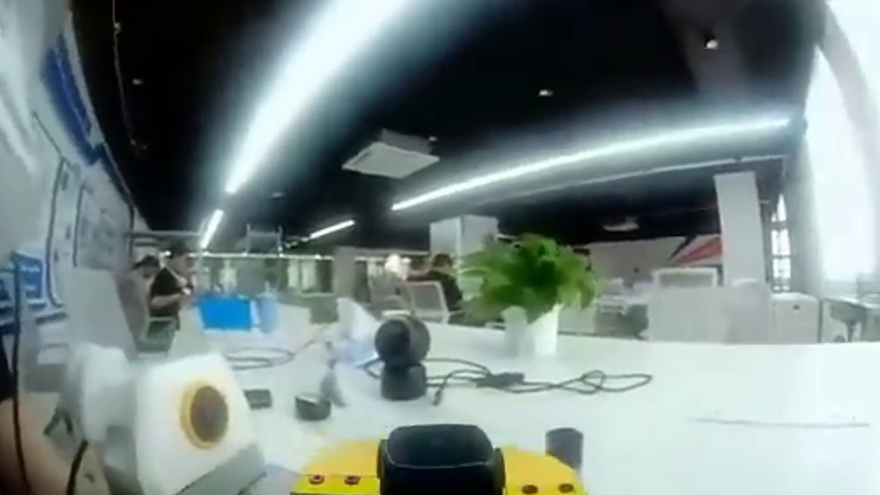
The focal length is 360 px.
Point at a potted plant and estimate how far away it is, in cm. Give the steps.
Pixel: (531, 276)
Edge pixels: (476, 252), (558, 312)
Size in the image = √((558 − 476)² + (312 − 252)²) = 102 px
Real size ≈ 25.8 cm
Distance from the camera = focal length × real size ÷ size in the image = 360 × 25.8 ÷ 102 = 91.1 cm
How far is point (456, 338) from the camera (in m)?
1.20
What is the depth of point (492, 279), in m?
0.85
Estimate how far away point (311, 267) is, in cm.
505.2
